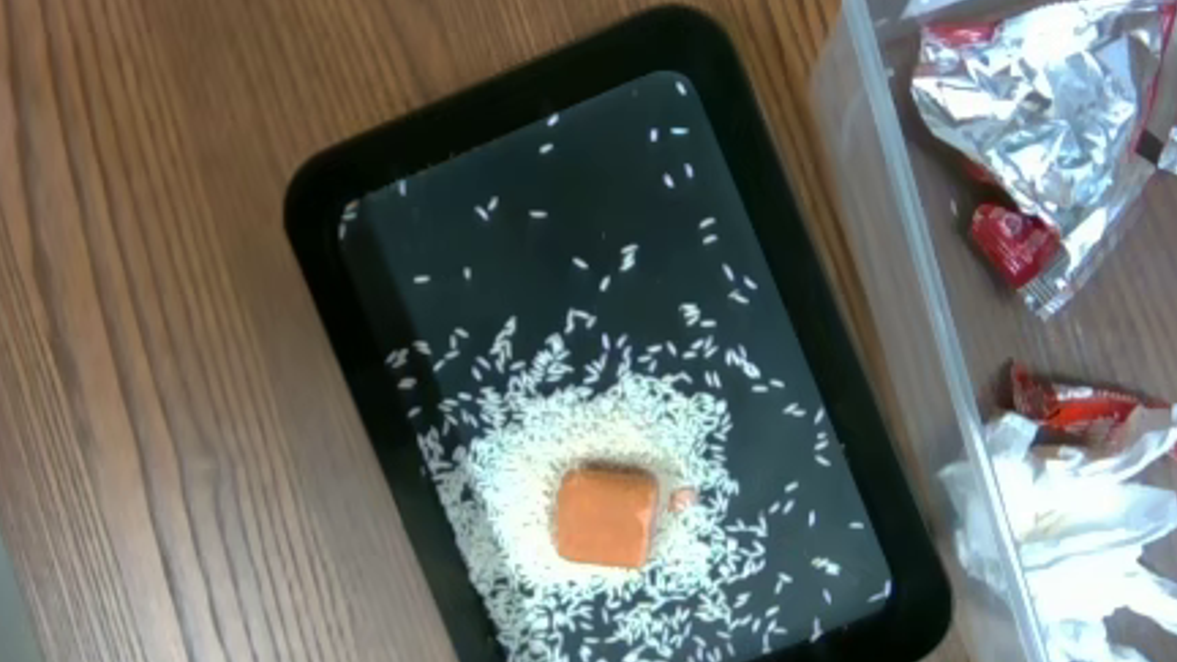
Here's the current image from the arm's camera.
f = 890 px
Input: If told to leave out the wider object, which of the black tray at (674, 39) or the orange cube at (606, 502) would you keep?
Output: the orange cube
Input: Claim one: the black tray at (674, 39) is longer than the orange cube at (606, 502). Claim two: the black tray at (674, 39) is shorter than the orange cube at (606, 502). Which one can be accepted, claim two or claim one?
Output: claim one
